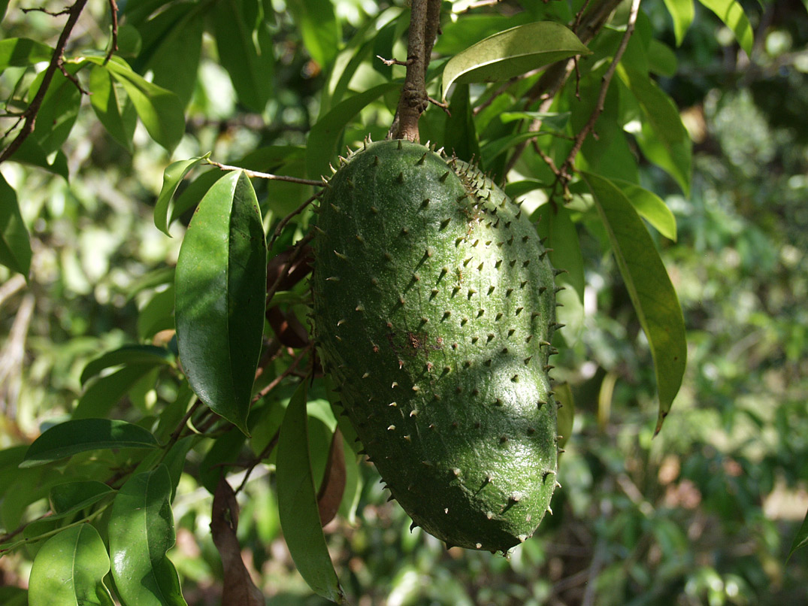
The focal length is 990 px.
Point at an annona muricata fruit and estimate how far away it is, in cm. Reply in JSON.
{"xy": [441, 341], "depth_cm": 48.7}
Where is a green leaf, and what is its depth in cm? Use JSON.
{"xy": [224, 298], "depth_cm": 49.0}
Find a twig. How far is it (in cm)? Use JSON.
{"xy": [266, 174], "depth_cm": 52.4}
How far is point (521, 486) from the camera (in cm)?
48.3
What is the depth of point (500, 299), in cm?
50.2
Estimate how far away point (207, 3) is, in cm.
78.3
